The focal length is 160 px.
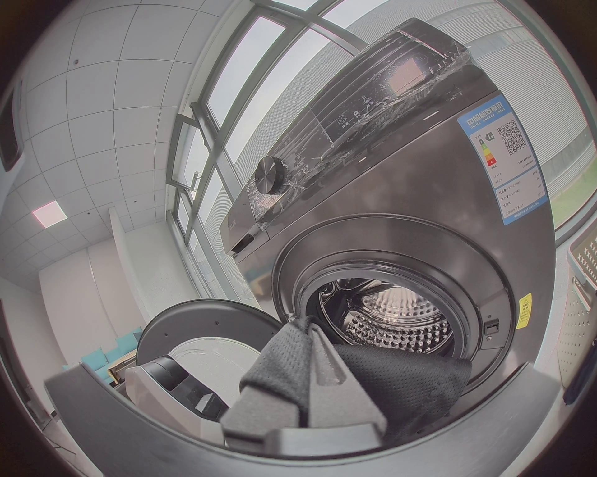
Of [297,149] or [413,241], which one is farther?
[297,149]

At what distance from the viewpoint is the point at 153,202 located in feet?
8.500

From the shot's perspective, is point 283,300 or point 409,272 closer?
point 409,272

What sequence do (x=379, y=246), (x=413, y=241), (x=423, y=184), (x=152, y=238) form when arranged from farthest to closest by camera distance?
1. (x=152, y=238)
2. (x=379, y=246)
3. (x=413, y=241)
4. (x=423, y=184)

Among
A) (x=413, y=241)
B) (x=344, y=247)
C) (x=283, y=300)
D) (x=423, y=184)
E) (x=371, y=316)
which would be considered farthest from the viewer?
(x=371, y=316)

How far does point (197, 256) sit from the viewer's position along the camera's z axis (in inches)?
120.96

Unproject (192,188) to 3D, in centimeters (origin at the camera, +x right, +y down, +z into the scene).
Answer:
(-164.7, -76.7, 215.0)

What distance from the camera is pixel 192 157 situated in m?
1.961

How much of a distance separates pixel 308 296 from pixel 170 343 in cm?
33.1

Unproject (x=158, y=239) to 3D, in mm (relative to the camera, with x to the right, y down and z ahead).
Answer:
(-3300, 22, 3030)

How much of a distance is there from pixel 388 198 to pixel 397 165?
0.118ft

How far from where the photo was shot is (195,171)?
193.0 centimetres

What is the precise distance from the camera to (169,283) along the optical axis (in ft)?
9.277

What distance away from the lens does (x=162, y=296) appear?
2.646 m

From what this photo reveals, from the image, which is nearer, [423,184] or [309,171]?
[423,184]

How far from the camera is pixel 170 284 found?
283.0 cm

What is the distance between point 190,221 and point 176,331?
2.866 m

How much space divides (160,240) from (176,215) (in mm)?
701

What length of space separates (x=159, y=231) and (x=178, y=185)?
160.6 cm

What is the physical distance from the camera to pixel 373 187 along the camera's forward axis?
0.160m

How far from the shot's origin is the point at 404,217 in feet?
0.501

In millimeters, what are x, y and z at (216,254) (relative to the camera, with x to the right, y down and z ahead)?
(-1353, 260, 2463)

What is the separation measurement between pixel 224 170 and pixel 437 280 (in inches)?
68.53
